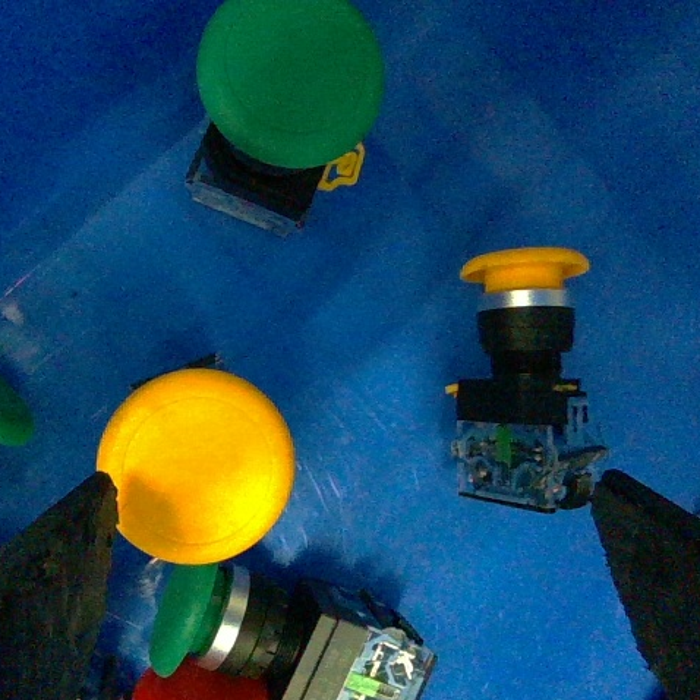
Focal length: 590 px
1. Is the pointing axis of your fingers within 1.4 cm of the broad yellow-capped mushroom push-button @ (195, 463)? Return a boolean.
false
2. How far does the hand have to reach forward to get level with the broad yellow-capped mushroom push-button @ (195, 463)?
0.008 m
